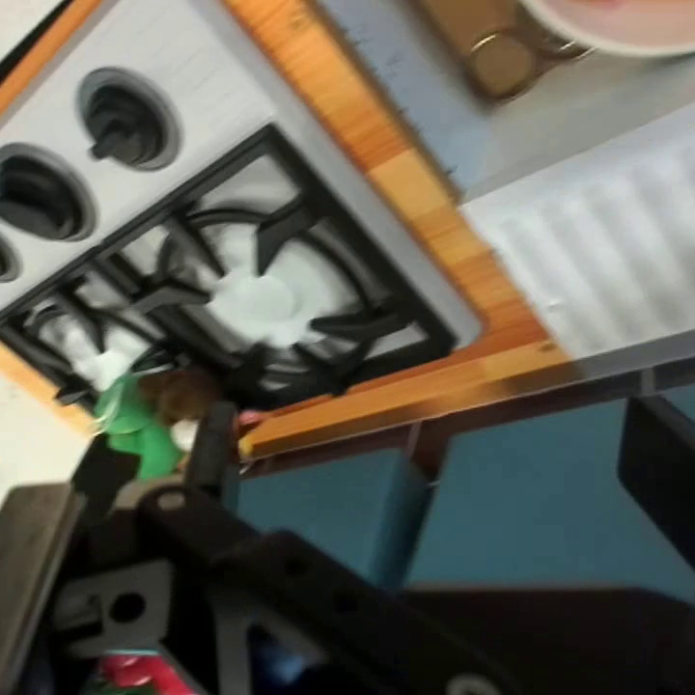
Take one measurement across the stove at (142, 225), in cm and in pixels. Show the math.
Physical span ≈ 21.0 cm
Endpoints: (28, 86), (289, 402)
Span in pixels = √((289 − 28)² + (402 − 86)²) = 410 px
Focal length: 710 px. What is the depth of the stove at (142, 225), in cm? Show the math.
Distance from the camera = focal length × physical span / span in pixels = 710 × 21.0 / 410 = 36.4 cm
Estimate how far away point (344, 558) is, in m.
0.328
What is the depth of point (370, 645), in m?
0.074
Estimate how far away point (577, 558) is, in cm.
25.4
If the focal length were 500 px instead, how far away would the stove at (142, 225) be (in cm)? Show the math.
Distance from the camera = focal length × physical span / span in pixels = 500 × 21.0 / 410 = 25.6 cm
